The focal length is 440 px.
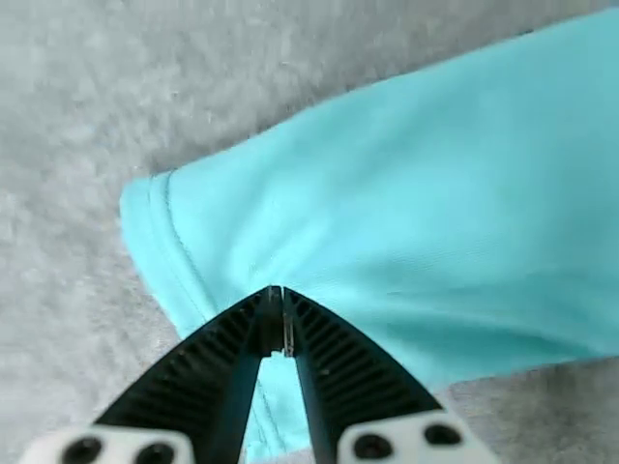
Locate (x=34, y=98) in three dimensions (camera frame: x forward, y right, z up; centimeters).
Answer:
(17.1, -10.2, 5.0)

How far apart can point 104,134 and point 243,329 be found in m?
0.11

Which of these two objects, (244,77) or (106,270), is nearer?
(244,77)

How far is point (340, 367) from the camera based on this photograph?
0.316 ft

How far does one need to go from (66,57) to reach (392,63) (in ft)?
0.40

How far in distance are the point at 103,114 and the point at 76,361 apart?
0.376ft

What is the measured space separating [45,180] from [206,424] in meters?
0.14

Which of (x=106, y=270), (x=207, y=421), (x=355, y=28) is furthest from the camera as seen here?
(x=106, y=270)

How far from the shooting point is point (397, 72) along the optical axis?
16.0cm

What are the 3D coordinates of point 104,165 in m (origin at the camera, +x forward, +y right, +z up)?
(0.176, -0.077, 0.025)

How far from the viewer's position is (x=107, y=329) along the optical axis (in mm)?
199

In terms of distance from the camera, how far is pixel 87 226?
0.602 feet

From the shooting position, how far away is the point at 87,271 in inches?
7.48

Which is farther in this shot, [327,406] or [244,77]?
[244,77]

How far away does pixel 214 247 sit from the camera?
0.17 metres

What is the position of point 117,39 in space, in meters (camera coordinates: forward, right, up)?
(0.162, -0.066, 0.069)

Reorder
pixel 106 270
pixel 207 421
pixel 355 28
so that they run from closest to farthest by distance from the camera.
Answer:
pixel 207 421 → pixel 355 28 → pixel 106 270

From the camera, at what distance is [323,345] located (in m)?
0.10

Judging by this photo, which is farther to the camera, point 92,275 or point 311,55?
point 92,275

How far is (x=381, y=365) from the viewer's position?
0.315 feet

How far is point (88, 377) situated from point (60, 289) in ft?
0.15

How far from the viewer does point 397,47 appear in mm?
157
